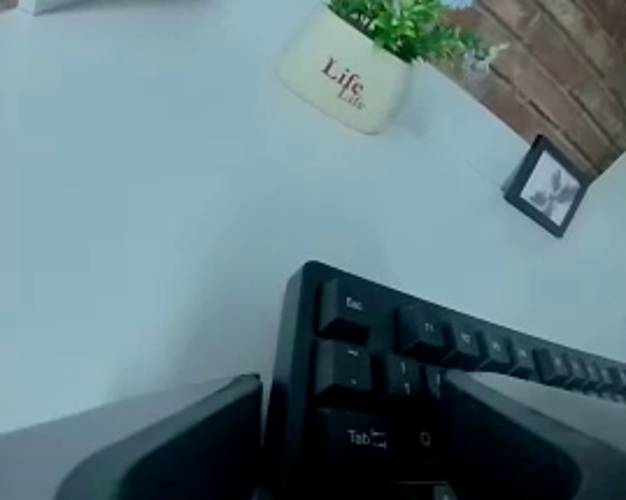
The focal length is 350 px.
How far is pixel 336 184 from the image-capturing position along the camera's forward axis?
24.9 cm

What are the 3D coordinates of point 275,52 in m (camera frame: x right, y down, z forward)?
(-0.044, -0.213, 0.345)

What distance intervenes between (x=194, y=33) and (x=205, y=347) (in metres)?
0.28

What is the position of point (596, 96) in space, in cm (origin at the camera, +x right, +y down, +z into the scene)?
(48.4, -25.2, 45.2)

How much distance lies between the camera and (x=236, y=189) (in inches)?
7.59

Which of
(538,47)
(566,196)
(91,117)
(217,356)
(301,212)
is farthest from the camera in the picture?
(566,196)

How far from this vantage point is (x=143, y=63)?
210mm

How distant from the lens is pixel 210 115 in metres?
0.22

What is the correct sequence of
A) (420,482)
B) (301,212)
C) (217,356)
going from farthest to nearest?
(301,212)
(217,356)
(420,482)

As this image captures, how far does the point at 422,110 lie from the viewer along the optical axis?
42.1cm

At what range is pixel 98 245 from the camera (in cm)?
13.2

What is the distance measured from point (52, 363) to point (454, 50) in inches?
13.36

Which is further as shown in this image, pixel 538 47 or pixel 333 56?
pixel 538 47

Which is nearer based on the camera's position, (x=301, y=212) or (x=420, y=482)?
(x=420, y=482)

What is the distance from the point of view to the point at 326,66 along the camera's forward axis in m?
0.27

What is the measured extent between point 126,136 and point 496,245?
35.0 centimetres

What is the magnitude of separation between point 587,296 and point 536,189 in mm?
176

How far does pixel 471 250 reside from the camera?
0.31 meters

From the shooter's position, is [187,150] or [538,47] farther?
[538,47]

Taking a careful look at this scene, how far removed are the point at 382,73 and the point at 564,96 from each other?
0.41 meters

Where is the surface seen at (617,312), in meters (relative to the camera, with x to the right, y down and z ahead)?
(0.419, 0.102, 0.390)

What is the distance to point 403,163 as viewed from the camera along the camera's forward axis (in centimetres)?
33.6

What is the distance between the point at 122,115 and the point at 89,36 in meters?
0.09
